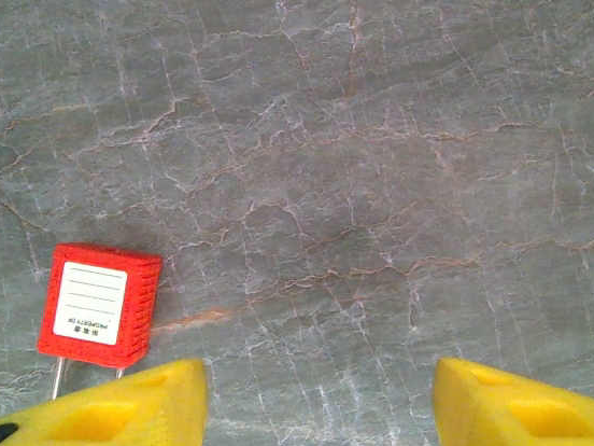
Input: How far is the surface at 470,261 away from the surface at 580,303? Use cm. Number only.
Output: 4.9
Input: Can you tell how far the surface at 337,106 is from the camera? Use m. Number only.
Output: 0.184
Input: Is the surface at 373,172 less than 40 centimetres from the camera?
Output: yes
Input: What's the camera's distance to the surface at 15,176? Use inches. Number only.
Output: 7.8
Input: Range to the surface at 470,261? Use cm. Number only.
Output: 17.6
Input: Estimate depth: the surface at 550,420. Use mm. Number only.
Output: 69
